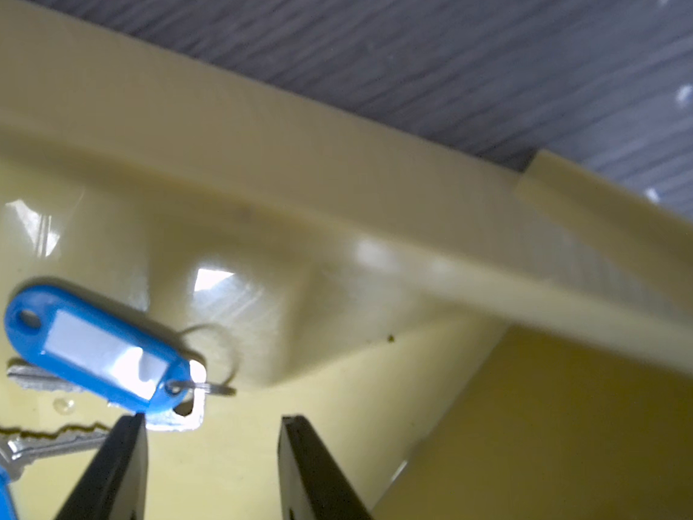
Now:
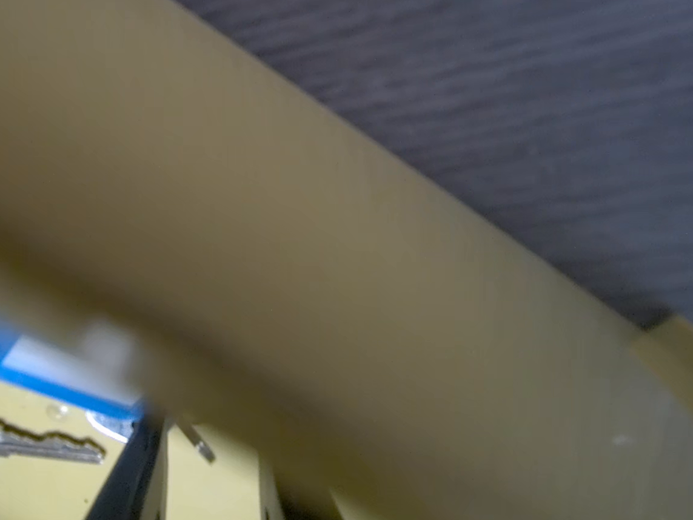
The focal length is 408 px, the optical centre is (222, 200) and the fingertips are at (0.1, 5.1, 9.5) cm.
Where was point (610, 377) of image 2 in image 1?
[512, 224]
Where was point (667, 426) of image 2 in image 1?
[577, 258]
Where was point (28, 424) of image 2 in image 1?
[41, 425]
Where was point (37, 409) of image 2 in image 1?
[46, 408]
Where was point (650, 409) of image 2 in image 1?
[556, 246]
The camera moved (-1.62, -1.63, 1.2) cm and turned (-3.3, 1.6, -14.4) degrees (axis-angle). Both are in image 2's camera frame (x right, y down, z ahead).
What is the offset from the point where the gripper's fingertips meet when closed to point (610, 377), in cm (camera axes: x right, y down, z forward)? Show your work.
In image 1: (512, 224)
Lens distortion: small
With the camera's turn undone = (512, 224) rotated by (3.3, -1.6, 14.4) degrees = (482, 269)
Disparity in x = 482 − 610 = -128 px
Pixels from centre = 482 − 222 = 260 px
Depth = (focal length × move right − pixels from centre × move ahead) ÷ disparity = (408 × (-1.62) − 260 × 1.2) ÷ (-128) = (-660.96 − 312) ÷ (-128) = -972.96 ÷ (-128) = 7.6 cm
Right of the camera ≈ 7.3 cm
Down from the camera ≈ 3.1 cm
Offset = (right, down, depth) − fingertips = (7.3, 3.1, 7.6) − (0.1, 5.1, 9.5) = (7.2, -2.0, -1.9) cm
If I closed now, would that point be between the fingertips? no
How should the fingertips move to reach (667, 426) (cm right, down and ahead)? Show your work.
In image 1: (577, 258)
Lens distortion: small
With the camera's turn undone = (577, 258) rotated by (3.3, -1.6, 14.4) degrees = (532, 315)
Disparity in x = 532 − 667 = -135 px
Pixels from centre = 532 − 222 = 310 px
Depth = (focal length × move right − pixels from centre × move ahead) ÷ disparity = (408 × (-1.62) − 310 × 1.2) ÷ (-135) = (-660.96 − 372) ÷ (-135) = -1032.96 ÷ (-135) = 7.7 cm
Right of the camera ≈ 8.4 cm
Down from the camera ≈ 3.9 cm
Offset = (right, down, depth) − fingertips = (8.4, 3.9, 7.7) − (0.1, 5.1, 9.5) = (8.3, -1.2, -1.8) cm
If I closed now, would that point be between the fingertips? no
